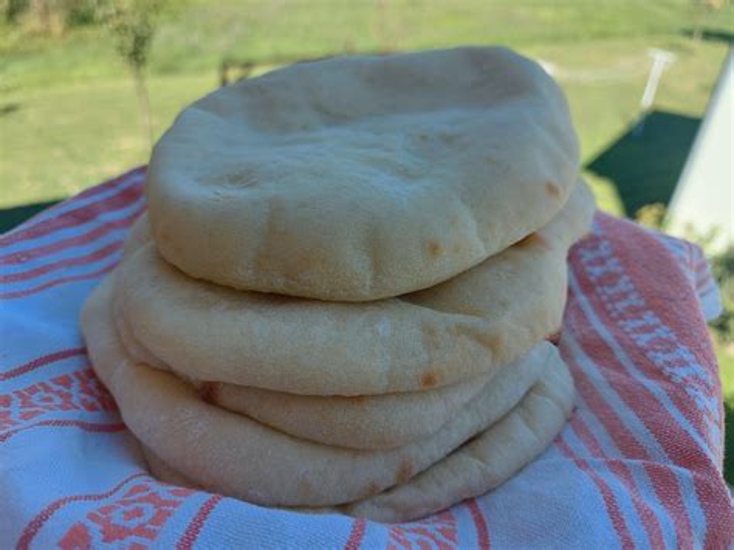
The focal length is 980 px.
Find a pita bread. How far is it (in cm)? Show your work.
Location: (259, 446)
Edge pixels: (101, 377), (435, 460)
Apparent size = √((435 - 101)² + (460 - 377)²) = 344 px
Actual size ≈ 12.2 cm
Depth = focal length · actual size / apparent size = 980 · 12.2 / 344 = 34.8 cm
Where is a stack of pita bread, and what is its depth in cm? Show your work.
Location: (352, 285)
Edge pixels: (147, 453), (565, 104)
Apparent size = √((565 - 147)² + (453 - 104)²) = 545 px
Actual size ≈ 19.6 cm
Depth = focal length · actual size / apparent size = 980 · 19.6 / 545 = 35.2 cm
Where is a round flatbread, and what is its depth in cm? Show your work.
Location: (356, 333)
Edge pixels: (133, 338), (561, 305)
Apparent size = √((561 - 133)² + (338 - 305)²) = 429 px
Actual size ≈ 14.9 cm
Depth = focal length · actual size / apparent size = 980 · 14.9 / 429 = 34.0 cm
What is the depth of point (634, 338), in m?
0.439
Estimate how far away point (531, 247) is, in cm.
38.5
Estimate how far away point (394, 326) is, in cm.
33.9
